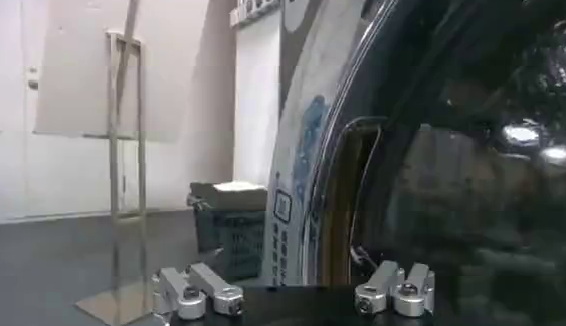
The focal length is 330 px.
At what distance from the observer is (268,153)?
73.75 inches

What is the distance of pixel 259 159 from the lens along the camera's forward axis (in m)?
1.955

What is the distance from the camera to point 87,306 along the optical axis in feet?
3.847

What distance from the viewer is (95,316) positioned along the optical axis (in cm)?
110.8

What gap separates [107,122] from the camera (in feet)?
4.016

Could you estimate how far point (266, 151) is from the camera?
1.884 metres
